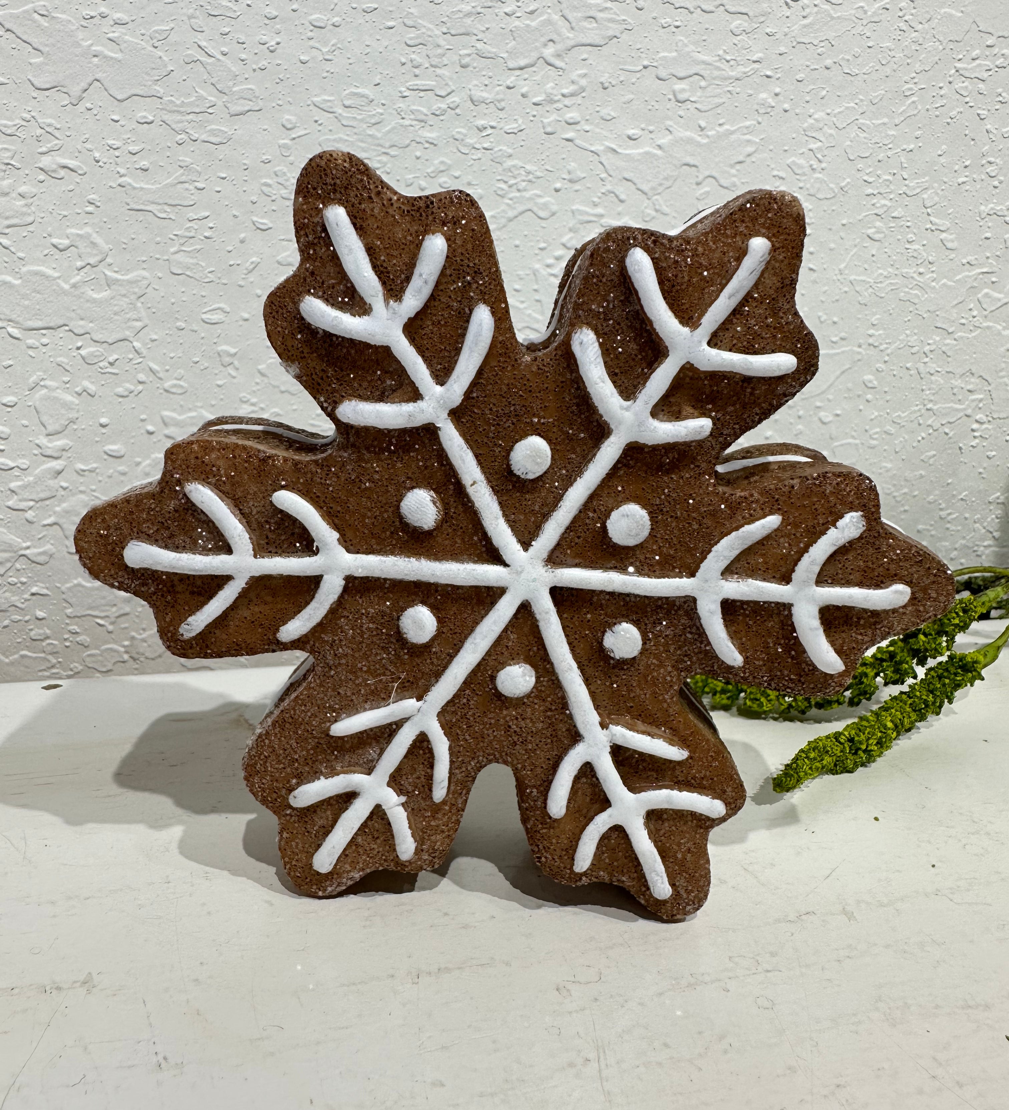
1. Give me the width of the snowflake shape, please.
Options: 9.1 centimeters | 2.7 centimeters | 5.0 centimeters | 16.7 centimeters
16.7 centimeters
